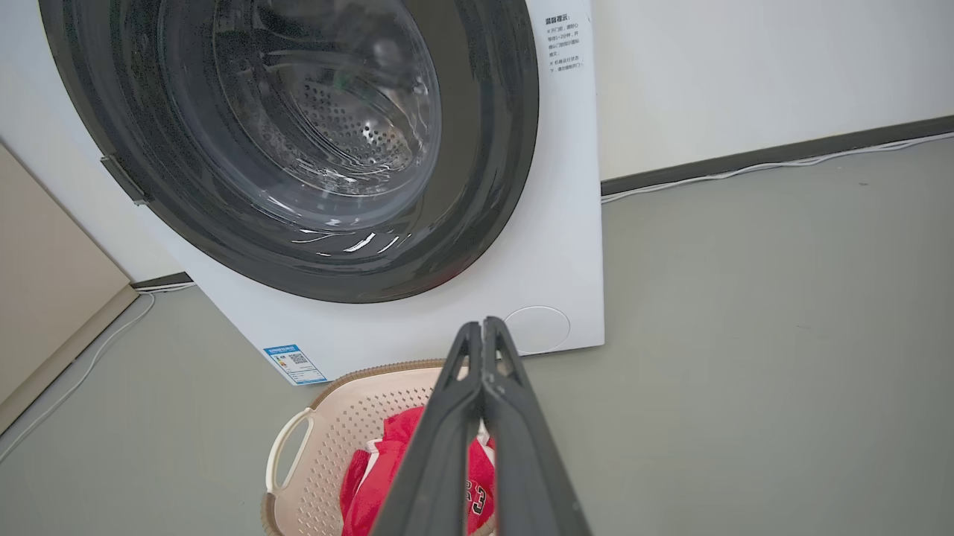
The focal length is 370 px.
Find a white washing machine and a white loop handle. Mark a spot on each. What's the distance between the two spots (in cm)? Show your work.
White washing machine: at (266, 84), depth ≈ 44.1 cm
White loop handle: at (302, 415), depth ≈ 53.6 cm
Gap across the image ≈ 43.5 cm
Depth gap = 53.6 − 44.1 = 9.5 cm
Total distance = √(gap across the image² + depth gap²) = √(43.5² + 9.5²) = 44.5 cm
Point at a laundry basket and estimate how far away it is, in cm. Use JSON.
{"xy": [378, 391], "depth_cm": 55.5}
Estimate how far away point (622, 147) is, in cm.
99.6
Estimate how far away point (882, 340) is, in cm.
56.4
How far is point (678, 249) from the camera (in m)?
0.847
